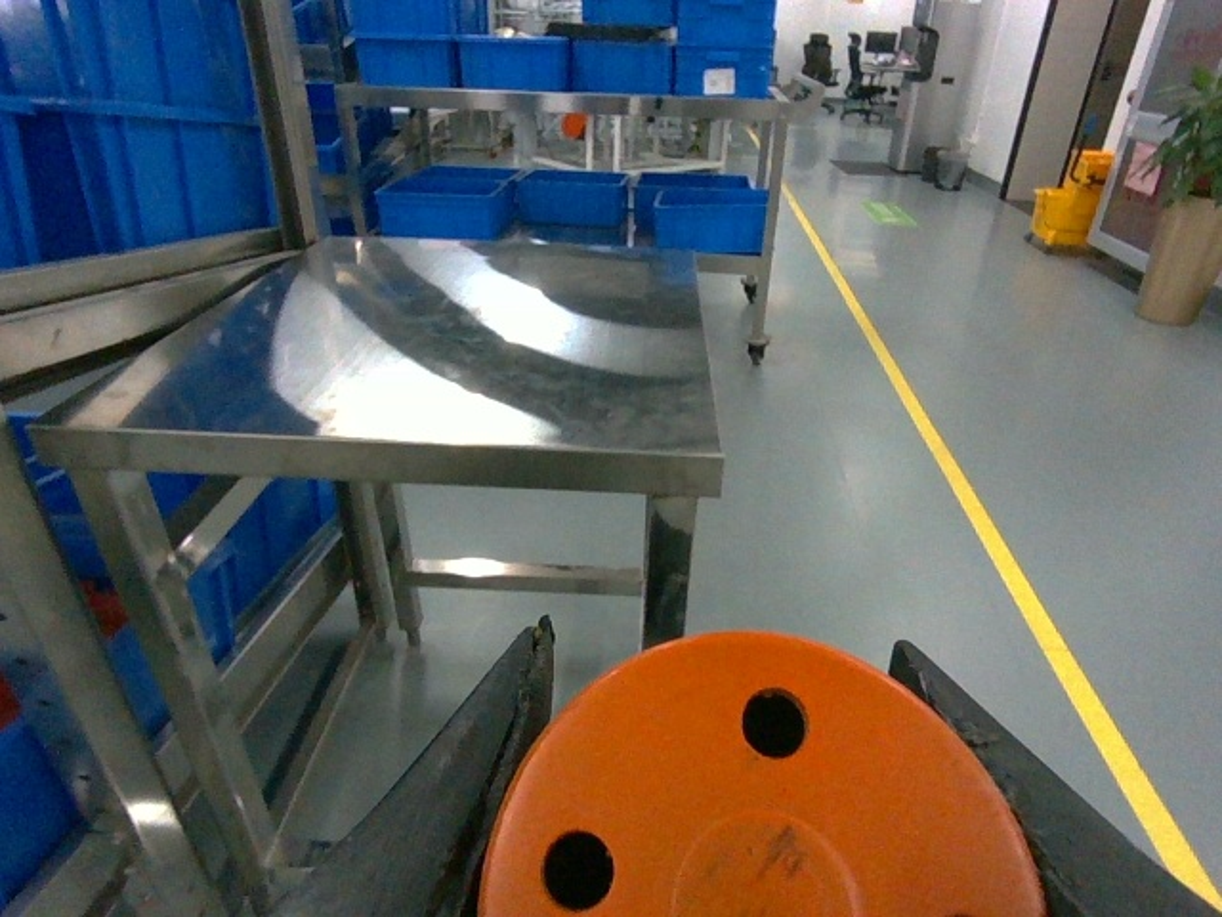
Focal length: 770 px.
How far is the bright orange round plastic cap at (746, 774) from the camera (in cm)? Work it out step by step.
Actual span ≈ 4.0 cm
Edge pixels: (518, 774), (986, 774)
Apparent span = 986 − 518 = 468 px
Depth = focal length × actual span / apparent span = 770 × 4.0 / 468 = 6.6 cm
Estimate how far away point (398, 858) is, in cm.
6.1
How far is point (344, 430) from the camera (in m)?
0.620
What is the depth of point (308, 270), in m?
0.991
